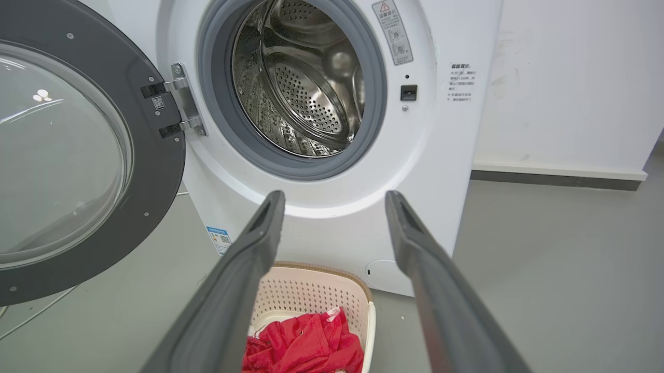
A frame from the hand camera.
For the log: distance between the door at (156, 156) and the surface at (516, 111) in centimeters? 101.7
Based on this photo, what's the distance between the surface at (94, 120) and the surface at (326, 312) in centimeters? 55.2
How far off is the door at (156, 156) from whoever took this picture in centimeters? 46.1
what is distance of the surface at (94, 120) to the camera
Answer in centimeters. 37.9
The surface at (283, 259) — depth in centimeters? 65.1
